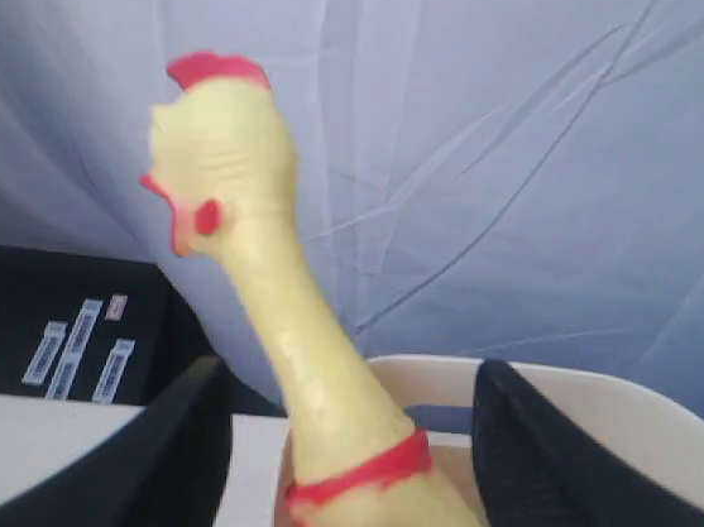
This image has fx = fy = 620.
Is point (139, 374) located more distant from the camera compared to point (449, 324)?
yes
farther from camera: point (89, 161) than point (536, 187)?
yes
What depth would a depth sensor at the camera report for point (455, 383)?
9.7 in
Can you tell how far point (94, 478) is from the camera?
3.0 in
